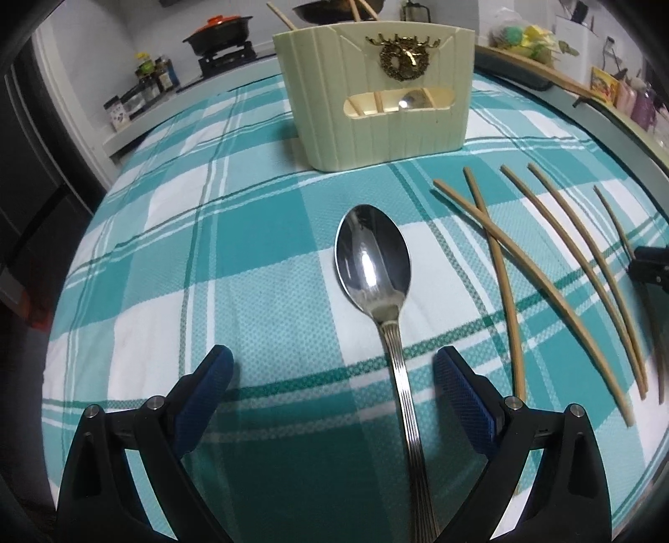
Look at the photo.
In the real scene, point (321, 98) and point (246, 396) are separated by 189mm, point to point.
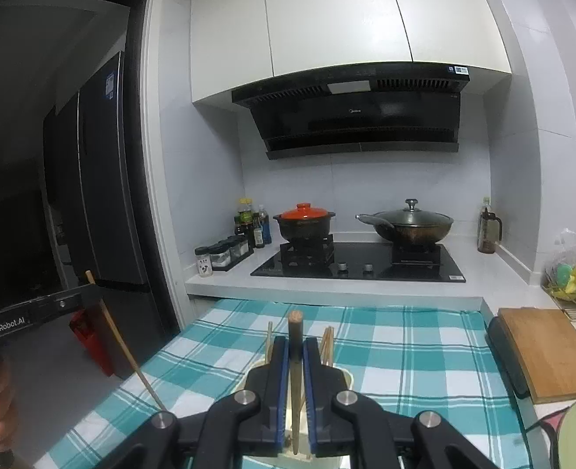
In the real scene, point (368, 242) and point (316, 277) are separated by 443mm, point to point.
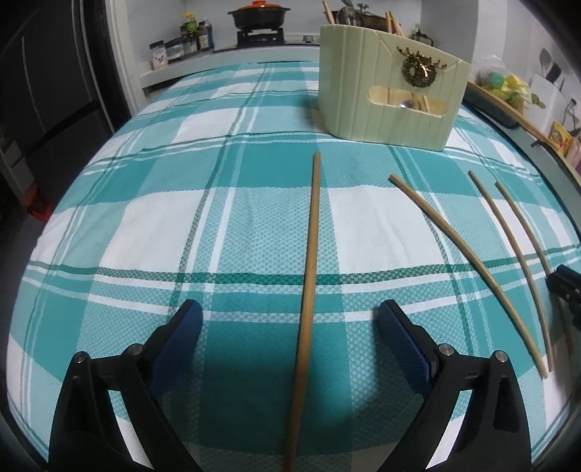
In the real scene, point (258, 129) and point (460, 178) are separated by 231mm, point to point.
